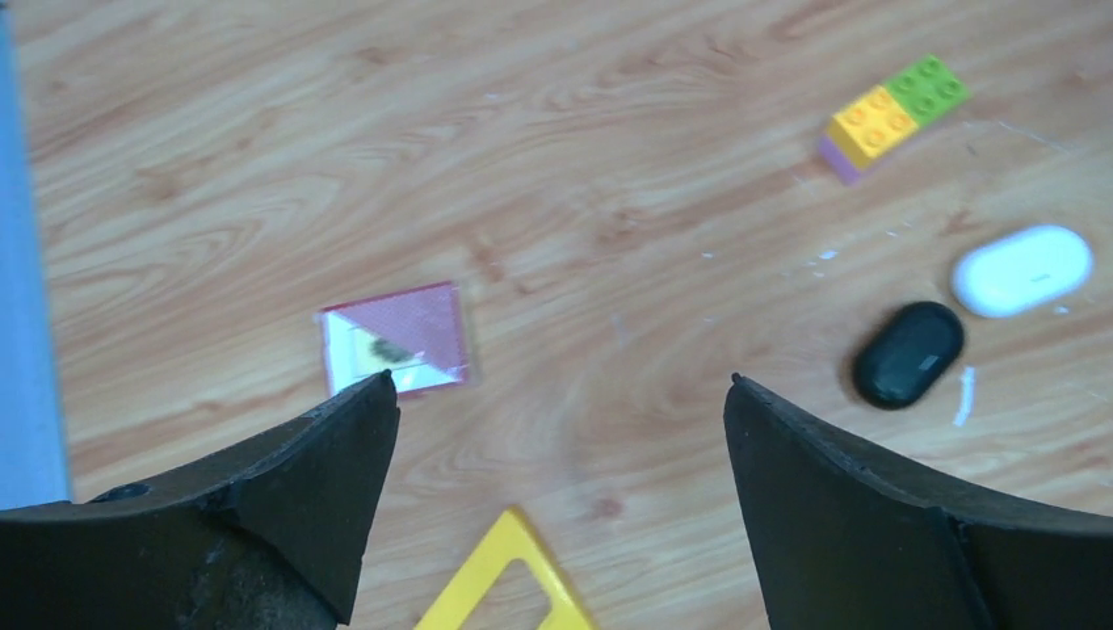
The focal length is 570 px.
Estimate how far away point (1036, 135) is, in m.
0.329
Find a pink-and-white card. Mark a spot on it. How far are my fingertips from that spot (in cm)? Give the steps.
Where the fingertips would meet: pixel (561, 387), depth ≈ 14.9 cm
Pink-and-white card: pixel (394, 339), depth ≈ 34.6 cm
Ahead = object depth - fingertip depth = 34.6 - 14.9 = 19.7 cm
Right of the fingertips ≈ -10.4 cm
Down from the fingertips ≈ -0.6 cm
Distance = √(ahead² + right² + down²) = √(19.7² + (-10.4)² + (-0.6)²) = 22.3 cm
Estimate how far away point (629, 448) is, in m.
0.333
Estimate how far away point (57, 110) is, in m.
0.443
